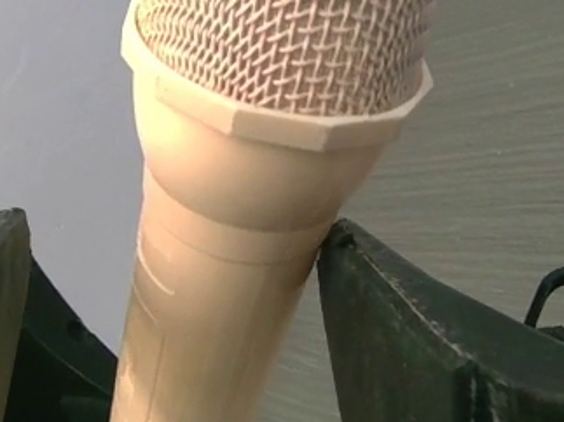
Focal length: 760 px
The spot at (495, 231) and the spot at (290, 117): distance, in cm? 53.0 cm.
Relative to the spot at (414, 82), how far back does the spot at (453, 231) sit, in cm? 52.4 cm.
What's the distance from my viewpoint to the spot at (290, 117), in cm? 10.6 cm.
